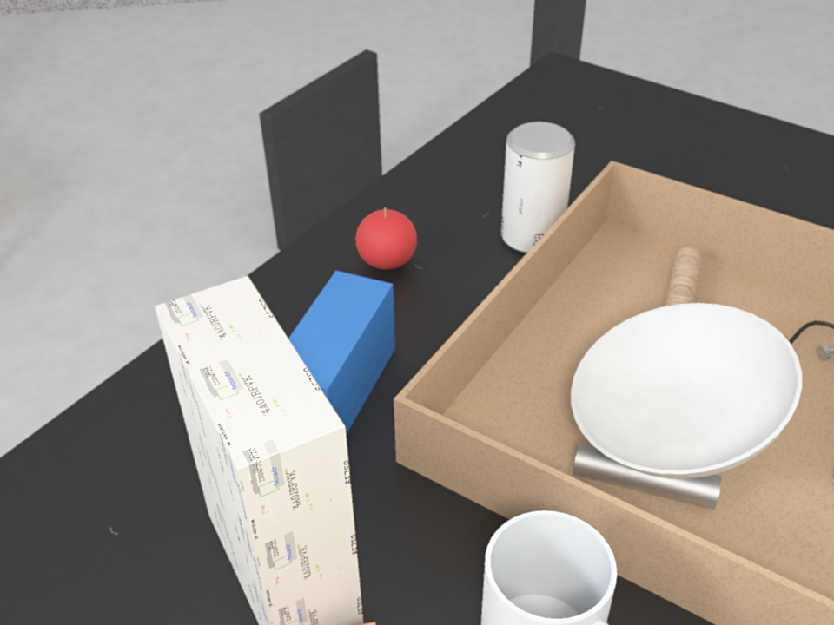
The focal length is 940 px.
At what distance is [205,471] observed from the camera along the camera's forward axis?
2.116 ft

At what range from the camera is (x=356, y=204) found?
1.046 meters

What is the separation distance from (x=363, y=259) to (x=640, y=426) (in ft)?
1.099

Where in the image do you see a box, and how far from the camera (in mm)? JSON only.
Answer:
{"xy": [266, 456], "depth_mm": 495}

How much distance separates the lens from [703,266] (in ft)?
3.121

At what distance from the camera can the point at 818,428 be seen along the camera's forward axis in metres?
0.788

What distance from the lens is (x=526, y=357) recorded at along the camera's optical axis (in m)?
0.856

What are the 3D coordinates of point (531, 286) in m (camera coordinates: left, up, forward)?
(-0.107, 0.025, 0.880)

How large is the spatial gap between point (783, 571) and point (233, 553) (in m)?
0.398

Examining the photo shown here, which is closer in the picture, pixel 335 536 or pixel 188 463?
pixel 335 536

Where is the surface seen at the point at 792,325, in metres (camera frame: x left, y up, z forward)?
(-0.355, -0.012, 0.884)

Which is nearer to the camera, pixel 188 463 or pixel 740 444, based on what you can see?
pixel 740 444

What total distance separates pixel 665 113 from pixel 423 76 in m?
2.109

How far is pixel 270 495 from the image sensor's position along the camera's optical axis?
51.4 centimetres

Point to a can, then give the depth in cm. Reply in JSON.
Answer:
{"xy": [535, 182], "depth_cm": 91.3}

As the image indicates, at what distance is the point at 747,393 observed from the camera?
2.427 ft

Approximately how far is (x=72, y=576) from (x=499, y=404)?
36.6 centimetres

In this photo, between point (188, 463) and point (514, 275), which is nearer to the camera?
point (188, 463)

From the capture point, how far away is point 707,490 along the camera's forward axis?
712mm
